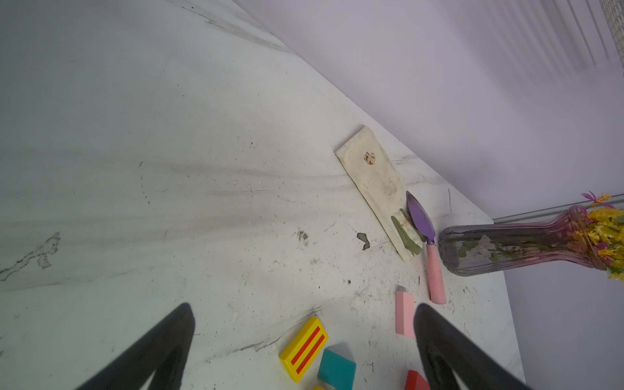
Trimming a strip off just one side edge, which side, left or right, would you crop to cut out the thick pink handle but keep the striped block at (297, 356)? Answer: Right.
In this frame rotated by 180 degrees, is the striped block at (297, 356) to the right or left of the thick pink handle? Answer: Right.
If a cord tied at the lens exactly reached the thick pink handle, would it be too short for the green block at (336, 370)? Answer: No.
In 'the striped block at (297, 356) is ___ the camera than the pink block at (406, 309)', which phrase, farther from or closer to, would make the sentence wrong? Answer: Farther from.
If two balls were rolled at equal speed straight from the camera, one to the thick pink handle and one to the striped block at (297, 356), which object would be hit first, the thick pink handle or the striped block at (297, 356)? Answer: The striped block.
